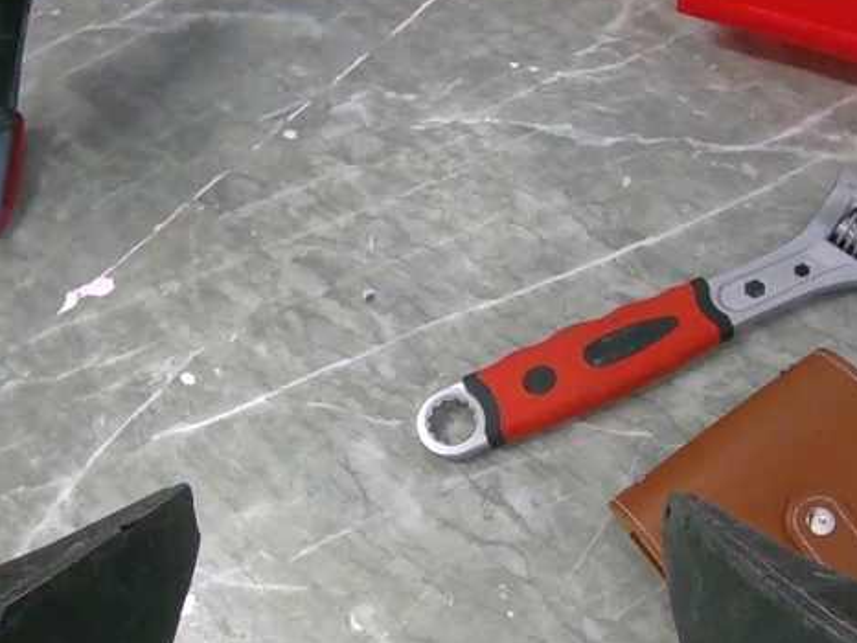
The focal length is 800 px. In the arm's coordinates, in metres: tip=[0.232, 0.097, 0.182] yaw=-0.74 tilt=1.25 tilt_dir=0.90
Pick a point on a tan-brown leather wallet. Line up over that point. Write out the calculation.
Tan-brown leather wallet: at (815, 462)
Spot straight below the gripper: (531, 623)
Error right in the image: about 0.108 m
Error up in the image: about 0.051 m
Image right, in the arm's axes = (cos(yaw), sin(yaw)) = (cos(-0.74), sin(-0.74)) = (0.738, -0.674)
Image up, in the arm's axes = (-sin(yaw), cos(yaw)) = (0.674, 0.738)
Move = error right * image right + error up * image up = 0.108 * (0.738, -0.674) + 0.051 * (0.674, 0.738) = (0.114, -0.035) m
Target = tip + move = (0.232, 0.097) + (0.114, -0.035) = (0.346, 0.062) m
Distance to move = sqrt(0.114^2 + (-0.035)^2) = 0.119 m
Lined up already (within 0.02 m)? 0.119 >= 0.02, so no
